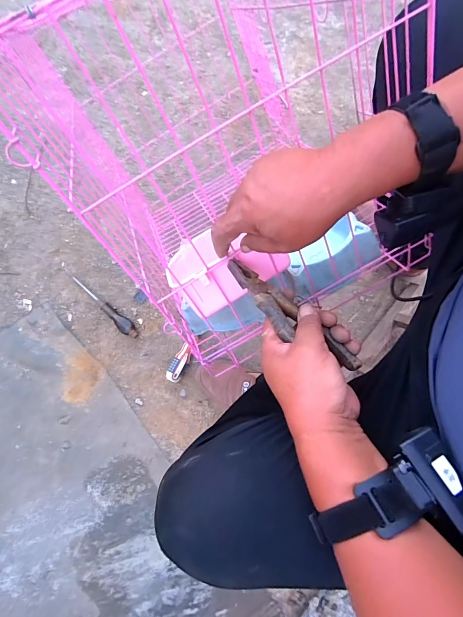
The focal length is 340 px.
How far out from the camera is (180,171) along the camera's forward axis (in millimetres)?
838

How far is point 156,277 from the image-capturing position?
0.800m

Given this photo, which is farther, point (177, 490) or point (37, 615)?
point (37, 615)

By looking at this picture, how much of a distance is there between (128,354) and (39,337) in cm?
21.3

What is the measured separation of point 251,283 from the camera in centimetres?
35.6

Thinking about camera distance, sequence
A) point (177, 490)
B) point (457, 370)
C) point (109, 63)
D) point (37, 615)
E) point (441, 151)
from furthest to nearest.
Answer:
point (109, 63) > point (37, 615) > point (177, 490) > point (457, 370) > point (441, 151)

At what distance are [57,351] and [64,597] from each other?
0.503m

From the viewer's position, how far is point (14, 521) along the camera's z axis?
28.21 inches

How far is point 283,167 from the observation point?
0.914 feet

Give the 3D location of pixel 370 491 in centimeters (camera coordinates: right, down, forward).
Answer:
(10.3, 13.6, 25.1)

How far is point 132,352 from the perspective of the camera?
30.79 inches

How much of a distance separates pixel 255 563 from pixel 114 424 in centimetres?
53.8

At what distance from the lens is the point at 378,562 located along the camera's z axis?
0.767ft

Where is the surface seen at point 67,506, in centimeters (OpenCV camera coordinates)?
(-35.5, 42.8, 73.2)

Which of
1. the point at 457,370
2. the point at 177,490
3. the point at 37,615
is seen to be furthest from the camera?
the point at 37,615

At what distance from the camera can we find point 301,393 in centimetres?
29.1

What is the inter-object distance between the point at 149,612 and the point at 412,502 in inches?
28.83

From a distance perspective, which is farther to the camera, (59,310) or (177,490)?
(59,310)

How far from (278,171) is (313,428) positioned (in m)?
0.215

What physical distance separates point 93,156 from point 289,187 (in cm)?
76.6

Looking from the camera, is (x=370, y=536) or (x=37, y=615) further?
(x=37, y=615)

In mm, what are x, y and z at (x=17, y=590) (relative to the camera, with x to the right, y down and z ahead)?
(-438, 577, 693)

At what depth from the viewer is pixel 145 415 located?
2.493ft
